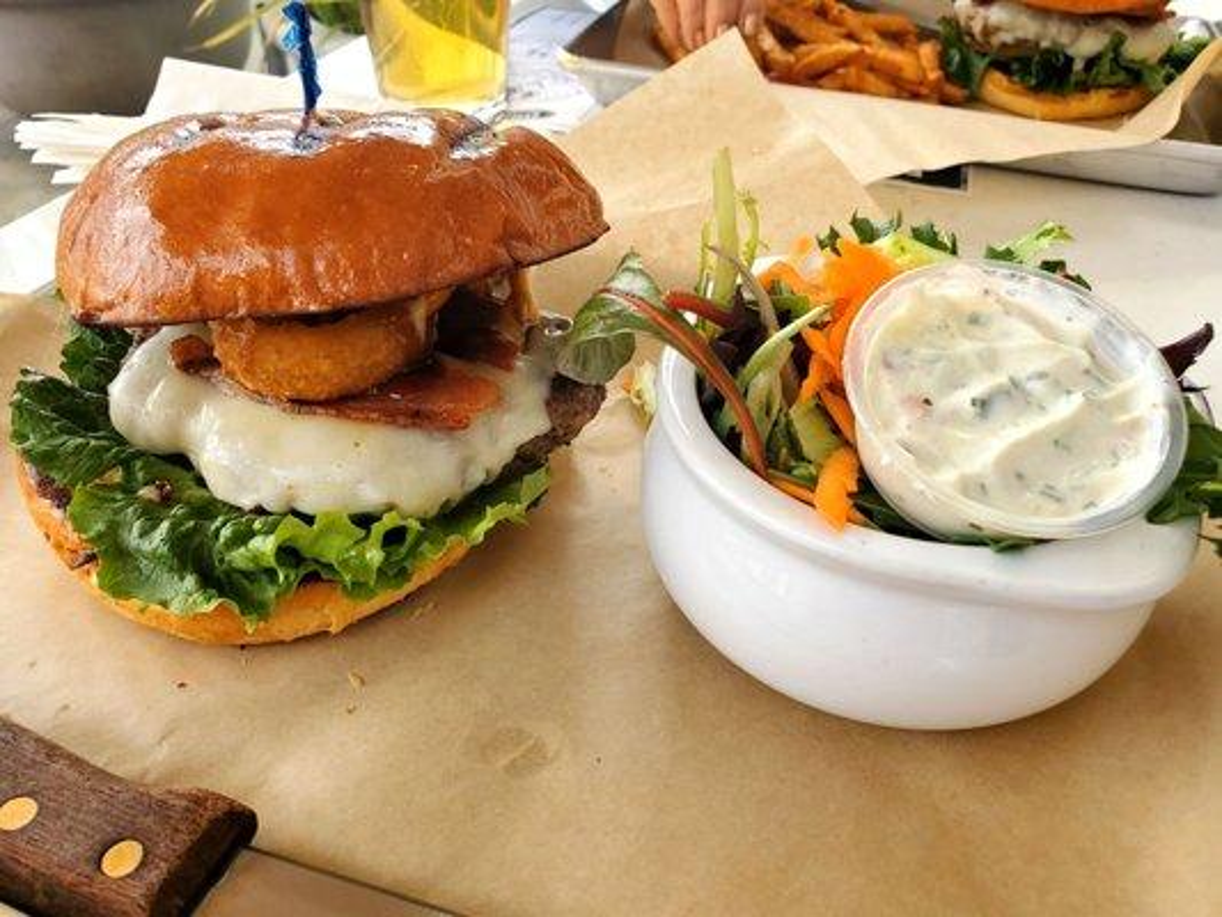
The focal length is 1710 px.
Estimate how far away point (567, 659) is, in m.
0.36
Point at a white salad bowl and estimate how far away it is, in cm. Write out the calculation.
Position in the image: (886, 590)
Opposite edges: (647, 530), (1124, 649)
Apparent span = sqrt((1124 - 647)^2 + (649 - 530)^2) = 492 px
True span ≈ 9.3 cm
Distance from the camera = focal length * true span / apparent span = 1710 * 9.3 / 492 = 32.3 cm
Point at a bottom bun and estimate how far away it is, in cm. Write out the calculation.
Position in the image: (223, 620)
Opposite edges: (35, 523), (434, 578)
Apparent span = sqrt((434 - 35)^2 + (578 - 523)^2) = 403 px
True span ≈ 8.4 cm
Distance from the camera = focal length * true span / apparent span = 1710 * 8.4 / 403 = 35.6 cm
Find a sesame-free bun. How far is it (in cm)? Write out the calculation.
Position in the image: (312, 216)
Opposite edges: (60, 239), (592, 189)
Apparent span = sqrt((592 - 60)^2 + (239 - 189)^2) = 534 px
True span ≈ 10.6 cm
Distance from the camera = focal length * true span / apparent span = 1710 * 10.6 / 534 = 33.9 cm
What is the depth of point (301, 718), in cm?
34.9
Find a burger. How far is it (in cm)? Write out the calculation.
Position in the image: (301, 363)
Opposite edges: (58, 551), (567, 161)
Apparent span = sqrt((567 - 58)^2 + (551 - 161)^2) = 641 px
True span ≈ 13.3 cm
Distance from the camera = focal length * true span / apparent span = 1710 * 13.3 / 641 = 35.5 cm
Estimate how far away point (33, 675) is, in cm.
35.6
